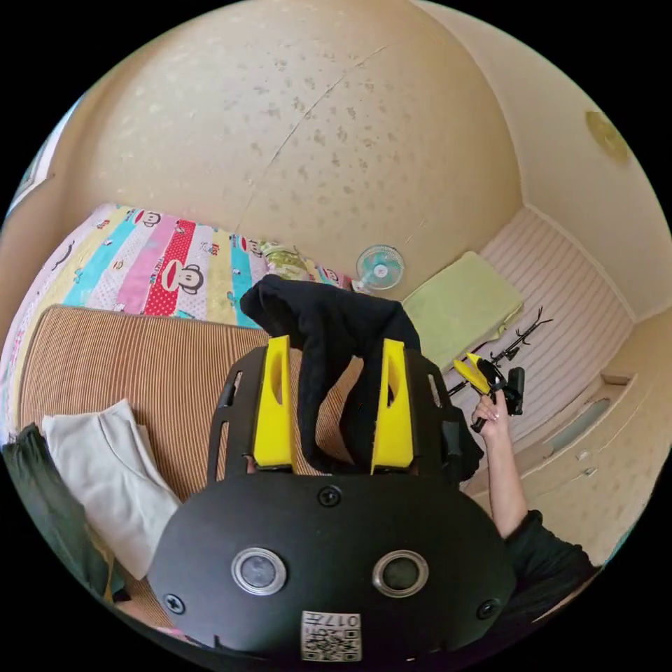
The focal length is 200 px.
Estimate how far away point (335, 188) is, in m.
0.93
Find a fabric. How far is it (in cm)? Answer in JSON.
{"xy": [467, 304], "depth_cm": 171.3}
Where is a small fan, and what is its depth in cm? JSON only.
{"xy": [379, 267], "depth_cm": 124.7}
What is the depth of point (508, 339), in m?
1.64
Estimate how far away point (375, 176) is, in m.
0.92
